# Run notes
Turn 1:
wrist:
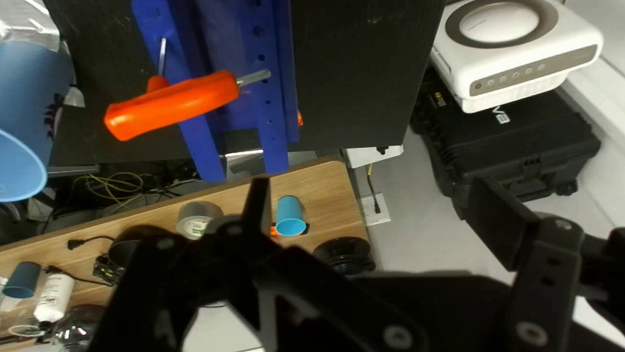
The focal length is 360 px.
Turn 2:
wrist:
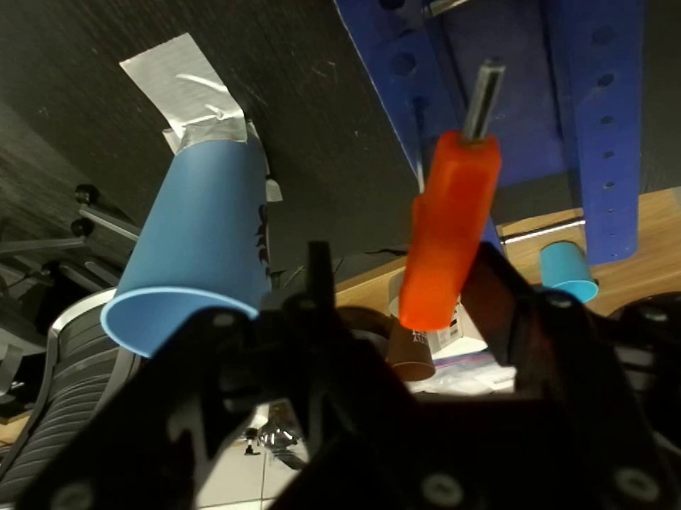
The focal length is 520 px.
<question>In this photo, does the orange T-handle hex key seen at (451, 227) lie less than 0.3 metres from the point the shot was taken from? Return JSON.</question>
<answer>{"result": true}</answer>
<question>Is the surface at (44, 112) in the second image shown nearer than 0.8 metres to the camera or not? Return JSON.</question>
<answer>{"result": true}</answer>
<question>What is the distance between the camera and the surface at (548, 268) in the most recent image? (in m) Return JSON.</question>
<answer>{"result_m": 0.813}</answer>
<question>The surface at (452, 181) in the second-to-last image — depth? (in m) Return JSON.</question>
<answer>{"result_m": 1.176}</answer>
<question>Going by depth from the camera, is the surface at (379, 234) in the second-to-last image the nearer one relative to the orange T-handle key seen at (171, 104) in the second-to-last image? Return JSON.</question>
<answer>{"result": false}</answer>
